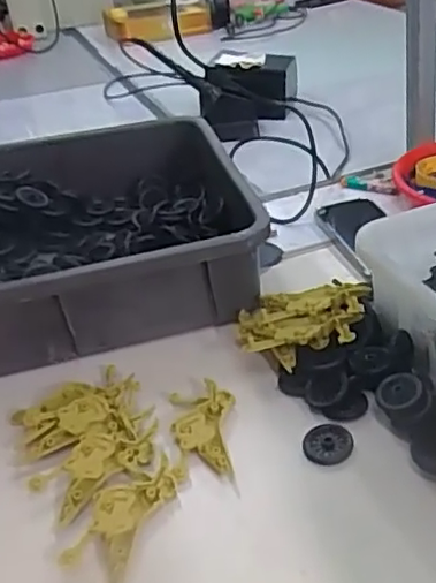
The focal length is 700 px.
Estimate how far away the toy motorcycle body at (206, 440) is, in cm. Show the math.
Edge pixels: (205, 379), (235, 489)
Physical span ≈ 8.9 cm
Span in pixels = sqrt((235 - 205)^2 + (489 - 379)^2) = 114 px
Distance from the camera = focal length * physical span / span in pixels = 700 * 8.9 / 114 = 54.6 cm
